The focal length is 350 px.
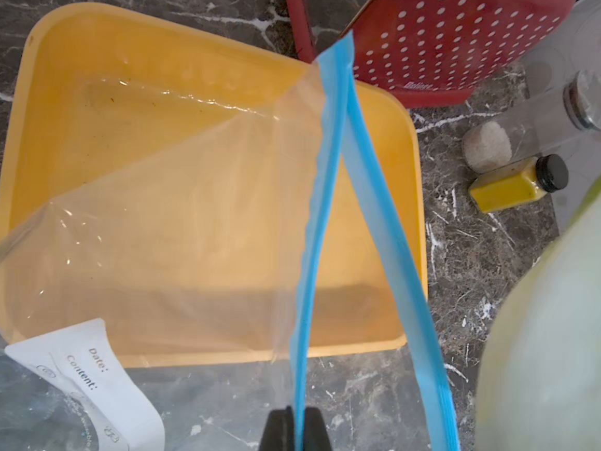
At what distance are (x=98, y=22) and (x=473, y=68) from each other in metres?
0.39

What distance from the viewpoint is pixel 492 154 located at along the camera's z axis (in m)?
0.49

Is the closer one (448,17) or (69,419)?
(69,419)

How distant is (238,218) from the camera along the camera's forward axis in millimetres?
341

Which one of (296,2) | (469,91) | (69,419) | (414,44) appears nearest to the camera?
(69,419)

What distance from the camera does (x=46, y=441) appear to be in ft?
0.83

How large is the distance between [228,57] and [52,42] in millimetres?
133

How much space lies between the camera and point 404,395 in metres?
0.41

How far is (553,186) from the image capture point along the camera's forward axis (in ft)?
1.39

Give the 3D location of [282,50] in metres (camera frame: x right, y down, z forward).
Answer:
(-0.022, -0.193, 0.414)

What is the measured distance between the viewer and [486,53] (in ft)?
1.30

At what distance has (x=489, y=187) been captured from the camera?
1.584 ft

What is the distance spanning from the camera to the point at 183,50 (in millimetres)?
300

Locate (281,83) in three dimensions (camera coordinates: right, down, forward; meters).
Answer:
(-0.019, -0.131, 0.345)

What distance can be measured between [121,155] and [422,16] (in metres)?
0.29

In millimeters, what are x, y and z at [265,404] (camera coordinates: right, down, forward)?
(-33, 155, 319)

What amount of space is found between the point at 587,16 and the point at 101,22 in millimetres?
747

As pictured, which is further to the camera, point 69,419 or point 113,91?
point 113,91

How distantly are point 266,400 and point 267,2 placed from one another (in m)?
0.41

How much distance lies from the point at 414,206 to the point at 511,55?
21.8 cm

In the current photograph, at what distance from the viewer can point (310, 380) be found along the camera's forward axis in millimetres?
359

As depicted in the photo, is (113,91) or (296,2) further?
(296,2)

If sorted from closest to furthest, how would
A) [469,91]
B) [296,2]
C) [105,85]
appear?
1. [105,85]
2. [296,2]
3. [469,91]
